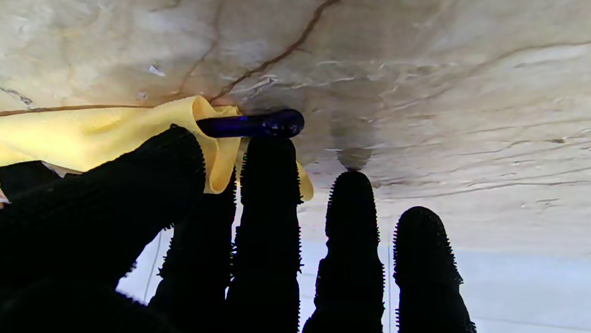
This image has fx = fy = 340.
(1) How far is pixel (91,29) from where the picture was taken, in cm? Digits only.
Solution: 7.1
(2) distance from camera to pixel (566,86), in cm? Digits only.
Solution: 8.1
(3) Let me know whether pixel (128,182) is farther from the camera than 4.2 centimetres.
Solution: Yep.
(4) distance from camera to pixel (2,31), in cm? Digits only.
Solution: 7.4
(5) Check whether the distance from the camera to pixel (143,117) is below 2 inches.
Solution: Nope.
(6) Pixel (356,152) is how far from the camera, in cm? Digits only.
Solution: 13.1
